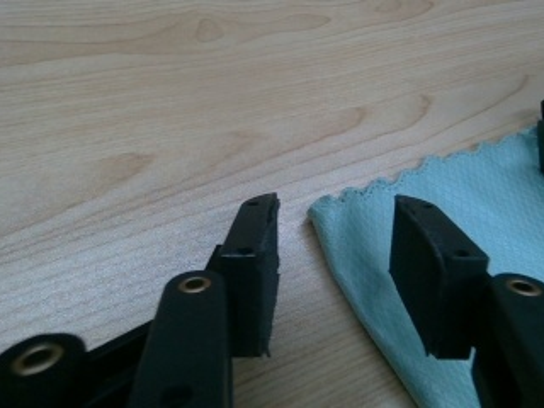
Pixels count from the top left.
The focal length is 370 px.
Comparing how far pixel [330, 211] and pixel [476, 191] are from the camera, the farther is pixel [476, 191].
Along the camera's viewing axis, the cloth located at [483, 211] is 12.3 cm out.
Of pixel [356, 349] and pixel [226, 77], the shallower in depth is pixel [356, 349].
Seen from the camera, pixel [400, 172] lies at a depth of 13.4 cm.
